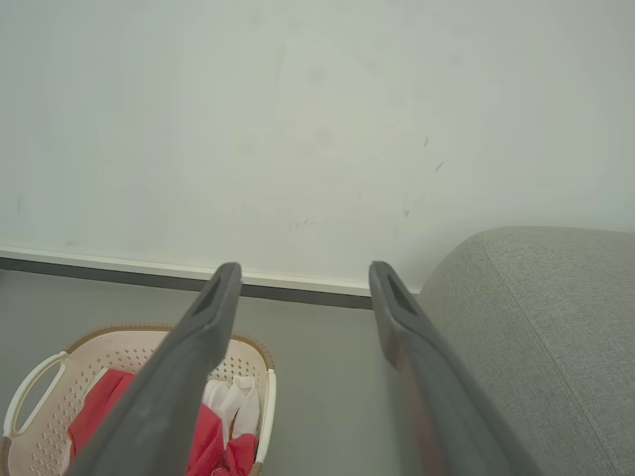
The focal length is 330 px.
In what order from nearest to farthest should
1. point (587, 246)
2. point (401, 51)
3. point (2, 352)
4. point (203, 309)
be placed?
point (203, 309) < point (587, 246) < point (401, 51) < point (2, 352)

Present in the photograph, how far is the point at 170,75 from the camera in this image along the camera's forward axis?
1.583 ft

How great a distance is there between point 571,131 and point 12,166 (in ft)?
3.070

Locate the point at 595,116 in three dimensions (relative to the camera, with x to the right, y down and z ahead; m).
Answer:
(0.406, -0.178, 0.471)

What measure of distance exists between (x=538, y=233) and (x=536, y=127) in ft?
0.617

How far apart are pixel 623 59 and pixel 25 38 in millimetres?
839

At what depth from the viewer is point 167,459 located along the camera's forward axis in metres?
0.061

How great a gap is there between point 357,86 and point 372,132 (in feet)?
0.224

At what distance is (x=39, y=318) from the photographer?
60.7cm

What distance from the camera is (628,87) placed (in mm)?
449

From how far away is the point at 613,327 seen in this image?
25.0cm

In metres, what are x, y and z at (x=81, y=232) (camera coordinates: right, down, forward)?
(-0.472, -0.012, 0.640)

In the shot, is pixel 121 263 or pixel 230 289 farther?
pixel 121 263

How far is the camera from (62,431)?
0.390 m

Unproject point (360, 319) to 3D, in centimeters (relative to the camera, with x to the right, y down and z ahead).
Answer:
(8.9, 16.9, 66.0)

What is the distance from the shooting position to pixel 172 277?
0.682 meters

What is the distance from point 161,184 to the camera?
22.57 inches

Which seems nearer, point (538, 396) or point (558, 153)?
point (538, 396)

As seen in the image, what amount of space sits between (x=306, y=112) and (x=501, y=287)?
1.169 feet

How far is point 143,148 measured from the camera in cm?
54.2

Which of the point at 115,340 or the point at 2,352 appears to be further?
the point at 2,352

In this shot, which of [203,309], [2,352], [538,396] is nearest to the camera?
[203,309]

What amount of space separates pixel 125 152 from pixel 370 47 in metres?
0.419
